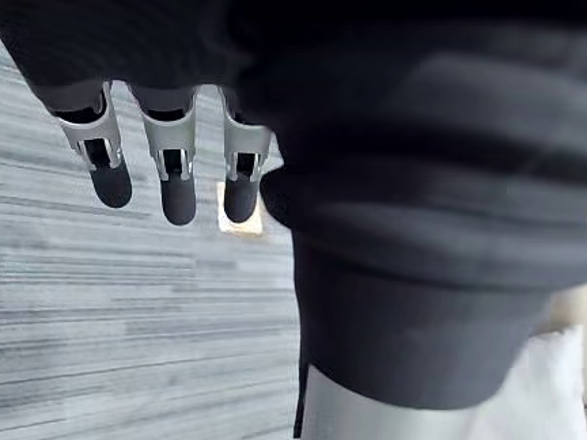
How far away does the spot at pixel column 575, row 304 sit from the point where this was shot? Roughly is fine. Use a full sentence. Measured from the camera, the spot at pixel column 575, row 304 is 106 cm away.
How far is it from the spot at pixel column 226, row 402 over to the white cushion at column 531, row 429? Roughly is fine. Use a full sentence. The spot at pixel column 226, row 402 and the white cushion at column 531, row 429 sit about 76 cm from each other.
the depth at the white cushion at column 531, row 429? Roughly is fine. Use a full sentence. The estimated depth of the white cushion at column 531, row 429 from the camera is 98 cm.
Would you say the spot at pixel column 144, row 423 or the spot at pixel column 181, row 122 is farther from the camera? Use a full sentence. Of the spot at pixel column 144, row 423 and the spot at pixel column 181, row 122, the one with the larger depth is the spot at pixel column 144, row 423.
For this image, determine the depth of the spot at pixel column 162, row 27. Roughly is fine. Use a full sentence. The camera sees the spot at pixel column 162, row 27 at a depth of 7 cm.
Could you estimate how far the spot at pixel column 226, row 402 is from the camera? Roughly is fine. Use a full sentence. Seen from the camera, the spot at pixel column 226, row 402 lies at a depth of 72 cm.
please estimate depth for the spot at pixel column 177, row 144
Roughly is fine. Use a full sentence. The spot at pixel column 177, row 144 has a depth from the camera of 16 cm.
